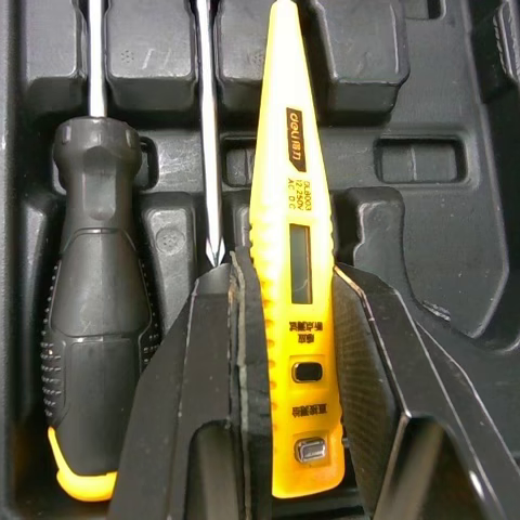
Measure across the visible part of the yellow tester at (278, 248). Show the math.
Physical size ≈ 1.8 cm
Edge pixels: (249, 250), (332, 246)
Size in pixels = √((332 − 249)² + (250 − 246)²) = 83 px
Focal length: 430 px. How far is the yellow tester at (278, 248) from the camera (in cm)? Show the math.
Distance = focal length × physical size / size in pixels = 430 × 1.8 / 83 = 9.3 cm
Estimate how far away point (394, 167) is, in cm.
12.8
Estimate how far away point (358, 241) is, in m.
0.107
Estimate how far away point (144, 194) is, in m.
0.112
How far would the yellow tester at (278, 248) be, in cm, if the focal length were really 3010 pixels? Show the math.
Distance = focal length × physical size / size in pixels = 3010 × 1.8 / 83 = 65.3 cm
